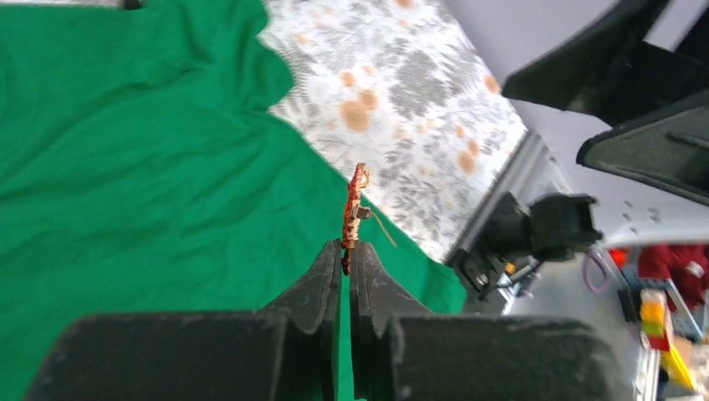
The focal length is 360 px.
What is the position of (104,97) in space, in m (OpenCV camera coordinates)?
(-0.225, -0.096, 0.317)

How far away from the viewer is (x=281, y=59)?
0.427 m

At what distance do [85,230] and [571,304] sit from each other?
2.435 ft

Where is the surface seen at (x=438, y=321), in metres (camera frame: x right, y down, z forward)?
(0.007, 0.011, 0.033)

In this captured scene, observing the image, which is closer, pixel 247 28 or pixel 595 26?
pixel 595 26

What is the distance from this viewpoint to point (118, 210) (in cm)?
30.3

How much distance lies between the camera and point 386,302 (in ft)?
0.270

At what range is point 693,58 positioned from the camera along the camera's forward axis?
0.642ft

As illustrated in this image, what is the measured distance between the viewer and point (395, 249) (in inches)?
18.08

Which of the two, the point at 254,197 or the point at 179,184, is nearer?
the point at 179,184

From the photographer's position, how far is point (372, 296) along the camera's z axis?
8.6cm

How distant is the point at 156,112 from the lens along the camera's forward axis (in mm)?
337

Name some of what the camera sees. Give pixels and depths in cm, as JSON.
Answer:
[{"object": "brooch", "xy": [353, 217], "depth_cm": 13.6}]

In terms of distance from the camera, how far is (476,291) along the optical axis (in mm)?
519

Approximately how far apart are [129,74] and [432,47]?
1.573 feet

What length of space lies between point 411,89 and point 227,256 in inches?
15.09

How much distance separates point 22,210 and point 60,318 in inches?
3.40

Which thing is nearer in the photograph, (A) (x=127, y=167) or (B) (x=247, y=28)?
(A) (x=127, y=167)
